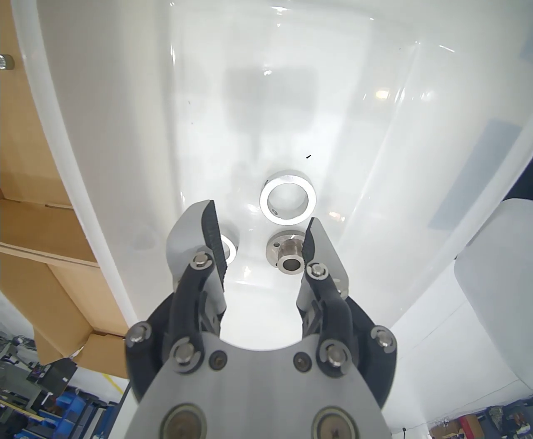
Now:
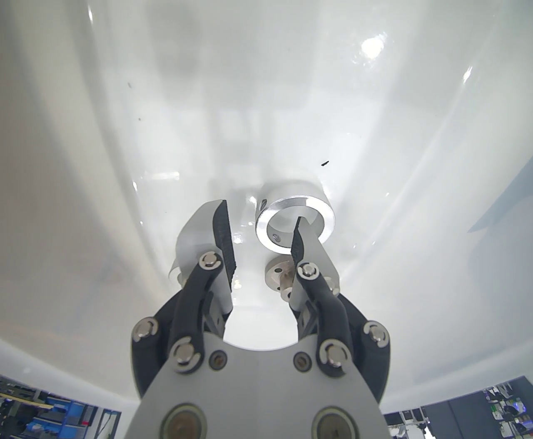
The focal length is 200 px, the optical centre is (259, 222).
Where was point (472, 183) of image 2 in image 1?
[423, 176]
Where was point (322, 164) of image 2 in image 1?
[306, 157]
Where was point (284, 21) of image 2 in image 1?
[281, 70]
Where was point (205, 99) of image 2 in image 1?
[234, 113]
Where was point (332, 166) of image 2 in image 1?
[314, 159]
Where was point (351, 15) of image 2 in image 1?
[319, 66]
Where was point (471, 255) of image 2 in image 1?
[442, 246]
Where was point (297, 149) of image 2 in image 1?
[289, 146]
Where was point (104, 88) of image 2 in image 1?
[174, 103]
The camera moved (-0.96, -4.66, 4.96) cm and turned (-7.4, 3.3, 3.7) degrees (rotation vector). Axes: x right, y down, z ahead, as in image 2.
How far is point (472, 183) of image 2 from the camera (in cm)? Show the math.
Match in image 1: (423, 176)
Lens distortion: too large to triangulate
Depth by eye: about 12.3 cm
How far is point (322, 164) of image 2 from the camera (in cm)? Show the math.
Match in image 1: (306, 157)
Lens distortion: small
With the camera's turn undone = (306, 157) rotated by (7.4, -3.3, -3.7) degrees = (291, 125)
Disparity in y = 125 - 164 = -39 px
Pixels from centre = 125 - 222 = -97 px
Depth = (focal length * move down - pixels from centre * move ahead) / disparity = (200 * (-4.66) - (-97) * 4.96) / (-39) = (-932 - (-481.12)) / (-39) = -450.88 / (-39) = 11.6 cm
